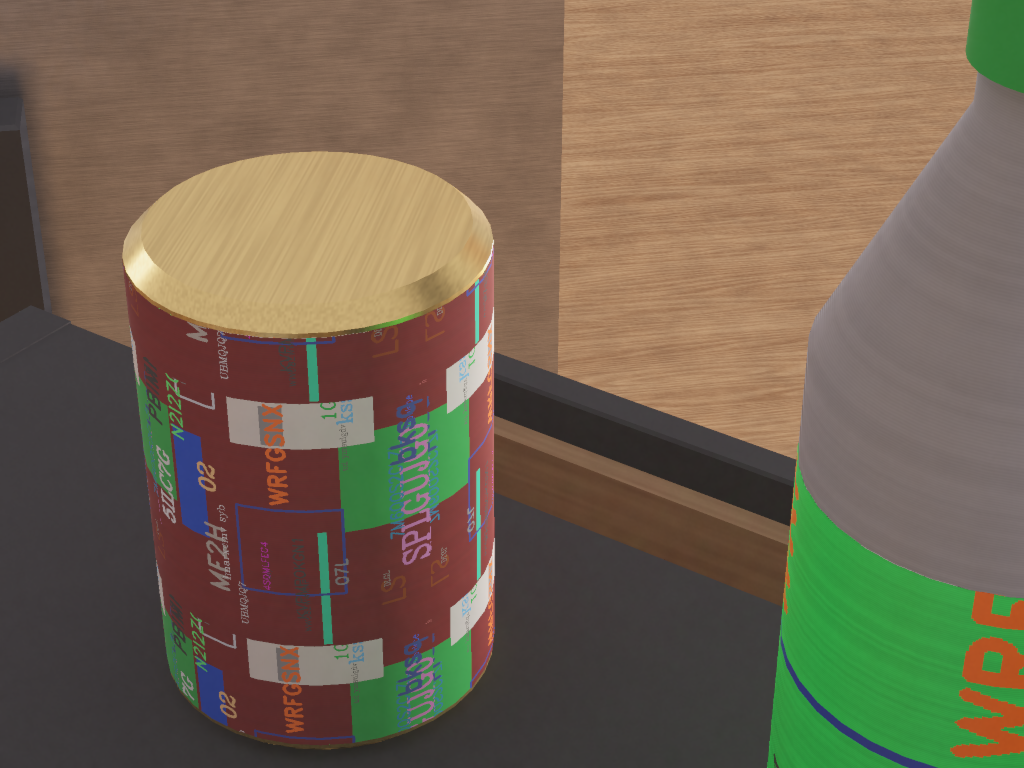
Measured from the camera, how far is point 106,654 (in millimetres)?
457

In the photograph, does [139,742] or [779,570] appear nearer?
[139,742]

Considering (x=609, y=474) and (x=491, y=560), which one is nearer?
(x=491, y=560)

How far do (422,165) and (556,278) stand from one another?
0.652ft

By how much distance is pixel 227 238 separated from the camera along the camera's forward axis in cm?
39.4

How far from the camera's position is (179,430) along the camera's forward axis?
0.393 m

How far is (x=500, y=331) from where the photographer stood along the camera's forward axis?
2.135 meters

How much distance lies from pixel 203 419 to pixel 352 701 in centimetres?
7.3

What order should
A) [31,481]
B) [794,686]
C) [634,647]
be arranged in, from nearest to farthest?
1. [794,686]
2. [634,647]
3. [31,481]

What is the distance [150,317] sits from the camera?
0.385 m

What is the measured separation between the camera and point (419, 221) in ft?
1.315

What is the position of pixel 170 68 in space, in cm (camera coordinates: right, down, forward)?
(-32.7, -30.2, 192.0)

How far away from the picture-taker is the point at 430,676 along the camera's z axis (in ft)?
1.396

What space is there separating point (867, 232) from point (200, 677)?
296.6 cm

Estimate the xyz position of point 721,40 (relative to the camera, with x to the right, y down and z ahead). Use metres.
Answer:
(0.418, -0.686, 4.004)

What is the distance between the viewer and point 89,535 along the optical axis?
0.496m
